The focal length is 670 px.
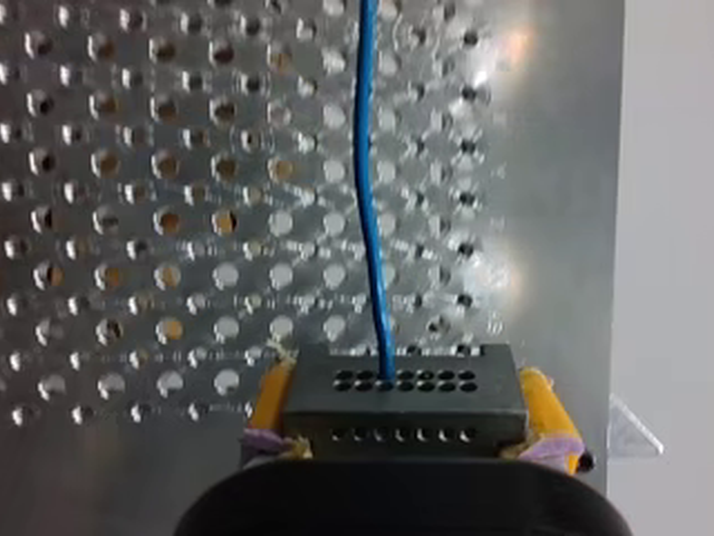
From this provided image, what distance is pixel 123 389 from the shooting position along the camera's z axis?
0.811 ft

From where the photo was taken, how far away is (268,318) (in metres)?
0.25

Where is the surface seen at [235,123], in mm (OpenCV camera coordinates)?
(-43, -52, 246)

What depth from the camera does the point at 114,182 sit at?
0.24 m

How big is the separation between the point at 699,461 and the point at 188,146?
255mm

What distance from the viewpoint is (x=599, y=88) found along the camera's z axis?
0.850ft

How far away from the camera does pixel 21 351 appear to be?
243 mm

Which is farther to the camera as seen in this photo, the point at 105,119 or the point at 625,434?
the point at 625,434

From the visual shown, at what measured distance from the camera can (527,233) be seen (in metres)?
0.26

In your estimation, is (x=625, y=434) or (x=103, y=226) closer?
(x=103, y=226)

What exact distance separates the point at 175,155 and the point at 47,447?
0.11 meters

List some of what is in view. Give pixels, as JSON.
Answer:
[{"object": "black connector", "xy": [402, 405]}]

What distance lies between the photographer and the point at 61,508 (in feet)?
0.81

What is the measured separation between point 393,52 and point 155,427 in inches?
6.41

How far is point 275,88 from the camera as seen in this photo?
0.25 meters

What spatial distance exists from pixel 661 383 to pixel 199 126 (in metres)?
0.22

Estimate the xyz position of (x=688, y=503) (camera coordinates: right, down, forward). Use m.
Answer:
(0.150, 0.107, 0.294)
